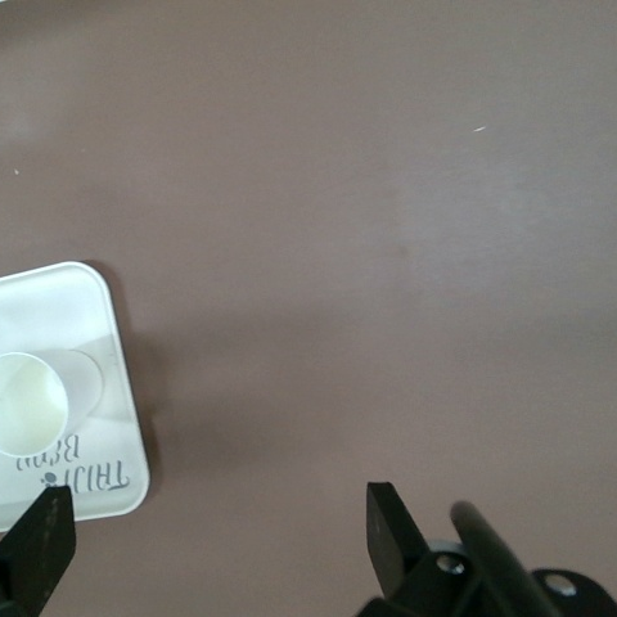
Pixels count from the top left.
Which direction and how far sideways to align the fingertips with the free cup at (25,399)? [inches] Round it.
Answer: Left: 7 inches.
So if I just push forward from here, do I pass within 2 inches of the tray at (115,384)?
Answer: No.
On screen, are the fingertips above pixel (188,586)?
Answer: Yes.
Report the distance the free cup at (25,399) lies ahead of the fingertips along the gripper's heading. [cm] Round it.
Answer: 24 centimetres.
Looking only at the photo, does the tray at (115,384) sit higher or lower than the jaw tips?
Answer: Higher.
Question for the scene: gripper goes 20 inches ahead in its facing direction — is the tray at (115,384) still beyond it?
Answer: No.
